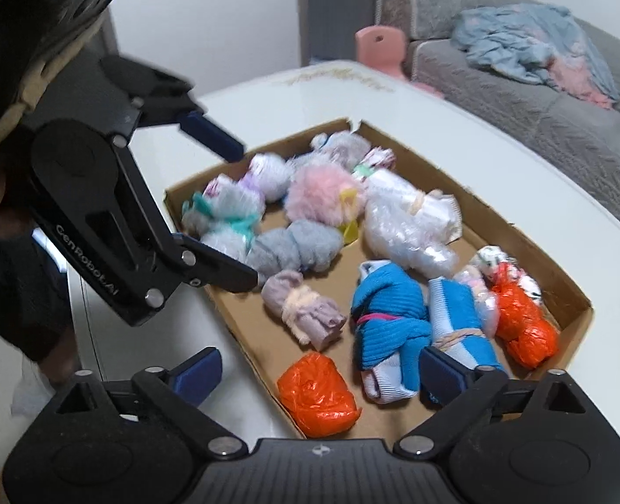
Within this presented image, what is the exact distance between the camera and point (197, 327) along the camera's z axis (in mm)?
218

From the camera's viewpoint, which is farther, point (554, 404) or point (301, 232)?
point (301, 232)

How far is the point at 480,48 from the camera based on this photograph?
2.538 feet

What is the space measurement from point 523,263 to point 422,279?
0.260 ft

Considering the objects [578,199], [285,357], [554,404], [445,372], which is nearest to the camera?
[554,404]

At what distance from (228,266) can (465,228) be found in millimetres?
185

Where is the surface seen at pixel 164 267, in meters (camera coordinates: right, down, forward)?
(-0.056, 0.005, 0.116)

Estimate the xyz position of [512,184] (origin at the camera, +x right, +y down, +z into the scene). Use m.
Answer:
(0.238, -0.084, 0.323)

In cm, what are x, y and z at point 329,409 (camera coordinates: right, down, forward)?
(0.9, 7.1, 13.4)

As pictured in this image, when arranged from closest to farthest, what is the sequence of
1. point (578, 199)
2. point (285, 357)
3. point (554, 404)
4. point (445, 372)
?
point (554, 404), point (445, 372), point (285, 357), point (578, 199)

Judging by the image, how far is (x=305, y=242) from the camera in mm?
203

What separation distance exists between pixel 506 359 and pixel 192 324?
0.705ft

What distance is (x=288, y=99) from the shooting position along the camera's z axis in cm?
48.5

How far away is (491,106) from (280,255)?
0.950 meters

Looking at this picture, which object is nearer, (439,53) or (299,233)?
(299,233)

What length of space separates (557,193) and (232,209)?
1.231ft

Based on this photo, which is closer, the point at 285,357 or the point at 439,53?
the point at 285,357

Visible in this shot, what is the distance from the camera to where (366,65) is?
92.0 cm

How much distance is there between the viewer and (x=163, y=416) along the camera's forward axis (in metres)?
0.063

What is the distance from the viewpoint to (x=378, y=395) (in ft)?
0.501

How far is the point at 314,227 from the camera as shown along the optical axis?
210 mm

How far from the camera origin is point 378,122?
419mm

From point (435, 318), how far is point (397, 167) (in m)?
0.157
